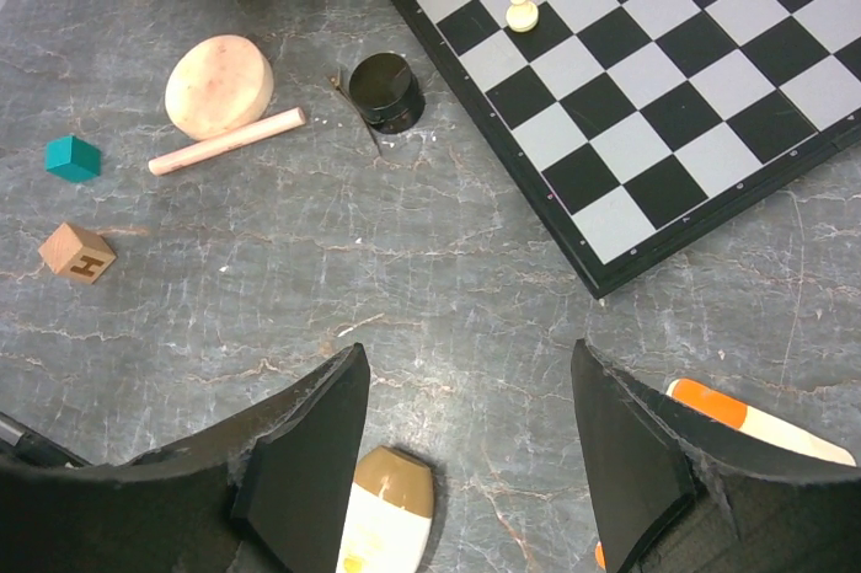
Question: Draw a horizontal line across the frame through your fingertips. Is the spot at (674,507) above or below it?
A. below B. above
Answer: A

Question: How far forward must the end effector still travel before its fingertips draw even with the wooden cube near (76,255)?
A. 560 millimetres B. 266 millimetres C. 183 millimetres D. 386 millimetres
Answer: C

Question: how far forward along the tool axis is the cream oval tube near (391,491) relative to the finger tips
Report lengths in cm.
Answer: 2.1 centimetres

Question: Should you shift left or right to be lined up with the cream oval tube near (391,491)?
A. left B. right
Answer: A

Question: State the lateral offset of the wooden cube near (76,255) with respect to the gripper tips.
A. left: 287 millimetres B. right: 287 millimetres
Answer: A

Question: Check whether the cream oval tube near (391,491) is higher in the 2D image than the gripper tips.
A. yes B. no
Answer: B

